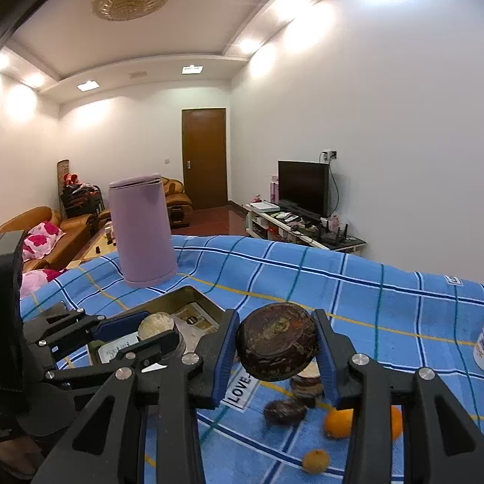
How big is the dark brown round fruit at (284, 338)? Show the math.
Actual span ≈ 3.9 cm
Edges: (237, 355), (317, 328)
Span in the image = √((317 − 237)² + (355 − 328)²) = 84 px
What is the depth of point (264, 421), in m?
0.20
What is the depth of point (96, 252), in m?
1.39
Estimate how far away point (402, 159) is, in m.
1.18
